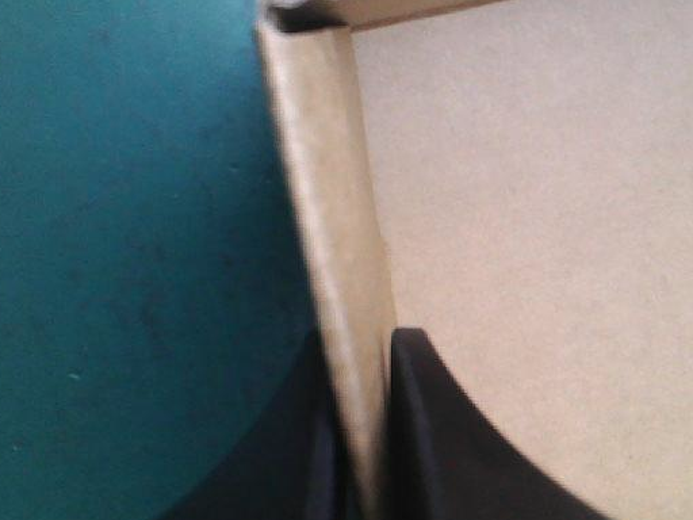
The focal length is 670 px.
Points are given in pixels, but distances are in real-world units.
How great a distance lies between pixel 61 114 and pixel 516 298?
126 mm

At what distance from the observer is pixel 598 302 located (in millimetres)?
171

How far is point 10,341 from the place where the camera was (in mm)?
190

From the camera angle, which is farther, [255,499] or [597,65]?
[597,65]

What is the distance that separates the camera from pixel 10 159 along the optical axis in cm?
17.5

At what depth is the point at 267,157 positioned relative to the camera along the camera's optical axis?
0.586ft

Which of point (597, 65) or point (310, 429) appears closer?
point (310, 429)

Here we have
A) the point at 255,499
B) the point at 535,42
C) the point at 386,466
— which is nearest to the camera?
the point at 255,499

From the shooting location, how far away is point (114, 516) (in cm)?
20.7

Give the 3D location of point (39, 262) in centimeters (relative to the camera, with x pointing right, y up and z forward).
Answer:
(-8.2, 0.0, 18.3)

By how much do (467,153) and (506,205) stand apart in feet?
0.05

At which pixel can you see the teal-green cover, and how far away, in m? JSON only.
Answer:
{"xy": [99, 209], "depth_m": 0.180}

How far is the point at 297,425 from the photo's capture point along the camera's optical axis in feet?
0.28

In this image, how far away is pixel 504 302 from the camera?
0.560 feet

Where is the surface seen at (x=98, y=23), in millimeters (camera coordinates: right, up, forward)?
(-62, 60, 167)

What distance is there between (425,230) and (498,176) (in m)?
0.02

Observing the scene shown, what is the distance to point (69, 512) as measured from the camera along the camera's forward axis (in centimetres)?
20.6

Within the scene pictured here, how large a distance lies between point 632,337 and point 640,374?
0.42 inches
